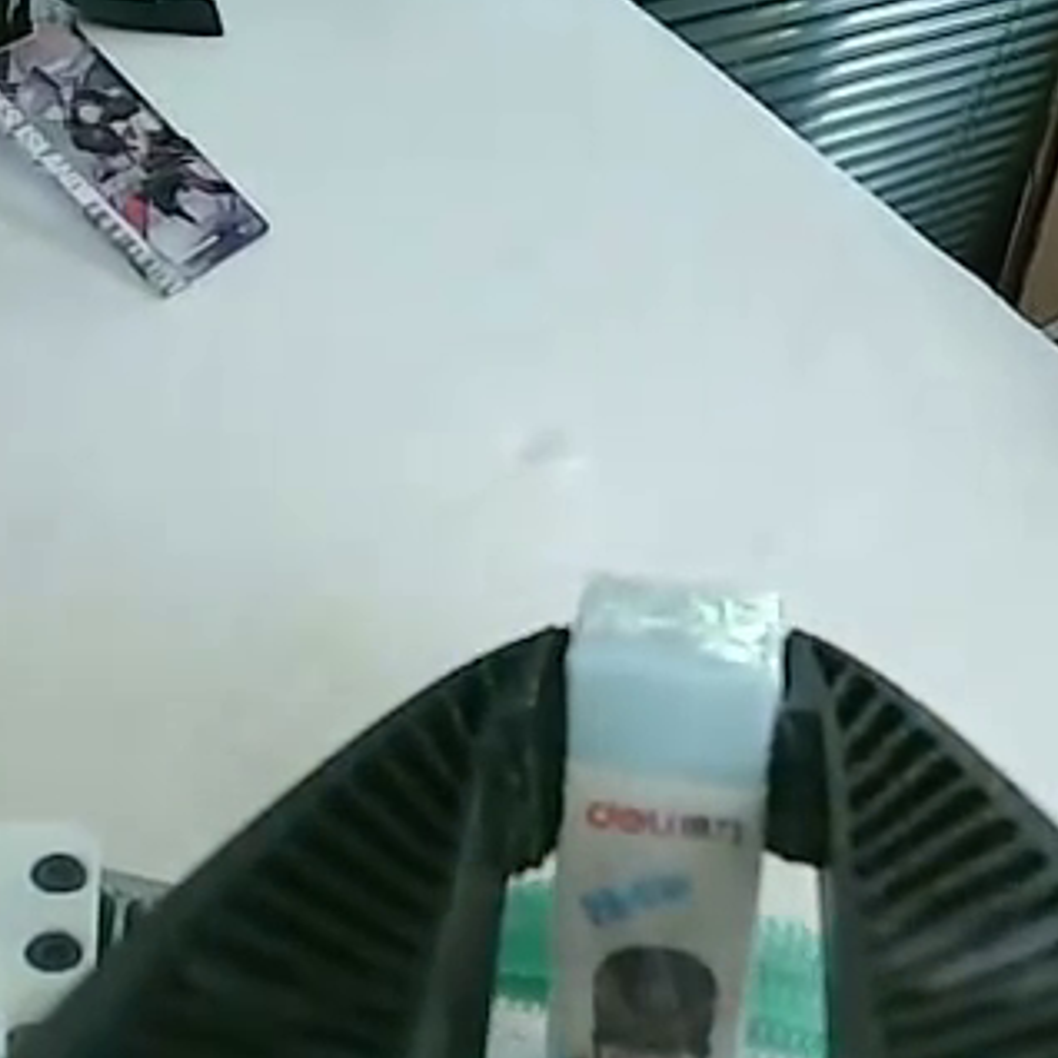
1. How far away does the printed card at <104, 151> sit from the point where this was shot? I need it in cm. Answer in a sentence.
The camera is separated from the printed card at <104, 151> by 51 centimetres.
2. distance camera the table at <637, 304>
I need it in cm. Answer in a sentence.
The table at <637, 304> lies at roughly 55 centimetres from the camera.
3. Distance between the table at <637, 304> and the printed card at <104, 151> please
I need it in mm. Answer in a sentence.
As the crow flies, the table at <637, 304> to the printed card at <104, 151> is 189 millimetres.
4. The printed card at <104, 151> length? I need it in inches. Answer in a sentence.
At its longest, the printed card at <104, 151> measures roughly 4 inches.
